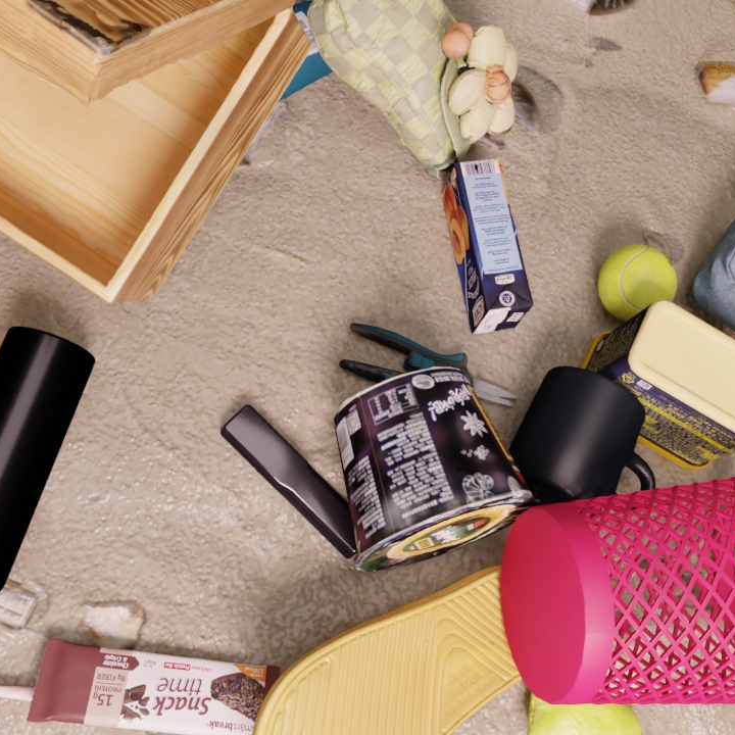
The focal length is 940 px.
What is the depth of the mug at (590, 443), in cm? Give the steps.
Edge pixels: (514, 463), (646, 463)
Physical size ≈ 10.3 cm
Apparent size = 646 − 514 = 132 px
Distance = focal length × physical size ÷ apparent size = 940 × 10.3 ÷ 132 = 73.3 cm
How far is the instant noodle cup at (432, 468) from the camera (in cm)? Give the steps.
Edge pixels: (354, 563), (532, 494)
Physical size ≈ 13.7 cm
Apparent size = √((532 − 354)² + (563 − 494)²) = 191 px
Distance = focal length × physical size ÷ apparent size = 940 × 13.7 ÷ 191 = 67.4 cm
